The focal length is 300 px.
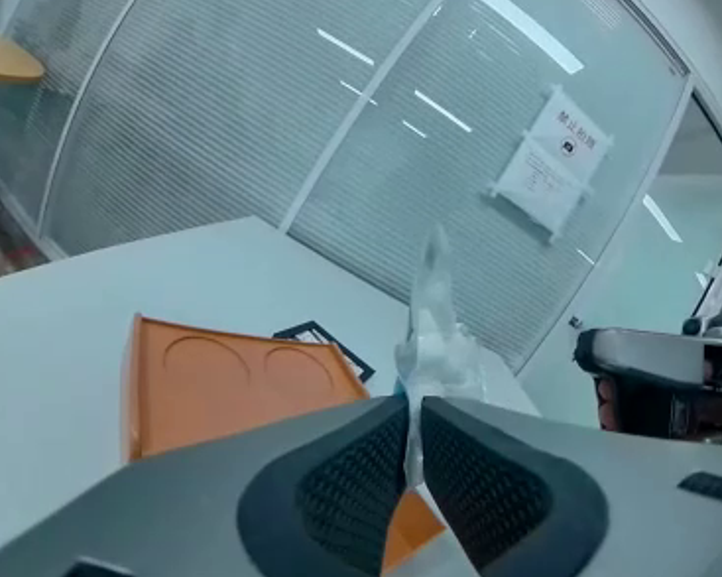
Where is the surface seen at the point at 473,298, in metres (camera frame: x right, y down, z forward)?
(0.408, 0.044, 1.042)

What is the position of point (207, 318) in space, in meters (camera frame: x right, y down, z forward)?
(-0.229, 0.048, 0.437)

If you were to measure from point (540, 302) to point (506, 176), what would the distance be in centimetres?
51.8

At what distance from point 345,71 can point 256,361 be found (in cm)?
91.5

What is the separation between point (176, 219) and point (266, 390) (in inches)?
38.62

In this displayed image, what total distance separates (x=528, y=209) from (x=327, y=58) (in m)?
0.871

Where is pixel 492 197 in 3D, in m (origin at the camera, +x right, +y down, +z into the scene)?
(0.449, -0.307, 0.916)

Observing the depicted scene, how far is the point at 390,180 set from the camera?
3.024 feet

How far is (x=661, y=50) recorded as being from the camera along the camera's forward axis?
622mm

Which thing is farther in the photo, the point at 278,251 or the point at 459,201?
the point at 459,201

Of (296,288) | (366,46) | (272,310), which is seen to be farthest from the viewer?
(366,46)

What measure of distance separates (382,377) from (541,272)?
0.809 m

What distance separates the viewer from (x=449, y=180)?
35.76 inches

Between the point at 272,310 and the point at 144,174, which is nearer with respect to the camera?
the point at 272,310

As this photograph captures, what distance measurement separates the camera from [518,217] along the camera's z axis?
934mm

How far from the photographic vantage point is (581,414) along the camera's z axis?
1588 mm

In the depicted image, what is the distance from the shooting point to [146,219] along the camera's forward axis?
1020 millimetres

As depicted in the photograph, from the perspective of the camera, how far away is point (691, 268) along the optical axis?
1.001 metres

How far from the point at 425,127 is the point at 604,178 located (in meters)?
0.745

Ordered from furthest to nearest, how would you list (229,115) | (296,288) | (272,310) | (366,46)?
(229,115) > (366,46) > (296,288) > (272,310)

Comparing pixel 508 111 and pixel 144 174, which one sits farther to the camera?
pixel 144 174

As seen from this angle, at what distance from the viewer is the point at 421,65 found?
31.04 inches

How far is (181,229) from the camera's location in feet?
3.352
